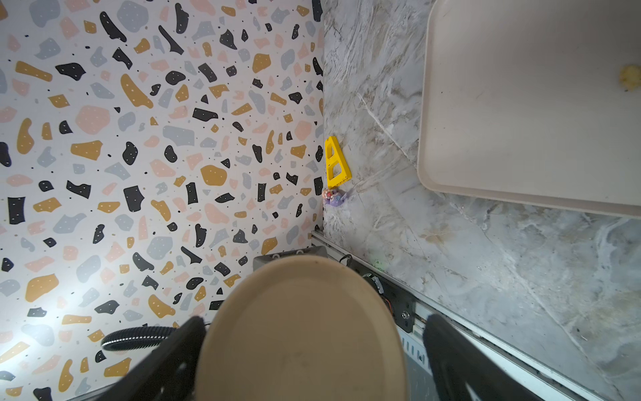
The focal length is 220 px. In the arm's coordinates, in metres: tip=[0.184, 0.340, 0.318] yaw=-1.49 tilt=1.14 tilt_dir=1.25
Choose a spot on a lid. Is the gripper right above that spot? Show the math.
Lid: at (301, 329)
Where the gripper would land: (317, 327)
Error right in the image ≈ 0.000 m
Error up in the image ≈ 0.001 m
Image right, in the arm's axes = (cos(yaw), sin(yaw)) = (cos(-1.49), sin(-1.49)) = (0.081, -0.997)
Image up, in the arm's axes = (-sin(yaw), cos(yaw)) = (0.997, 0.081)
Move = error right · image right + error up · image up = 0.000 · (0.081, -0.997) + 0.001 · (0.997, 0.081) = (0.001, 0.000) m
Goal = tip + move = (0.184, 0.340) + (0.001, 0.000) = (0.185, 0.340) m
Distance to move = √(0.001² + 0.000²) = 0.001 m
Lined up (within 0.02 m)? 0.001 < 0.02, so yes
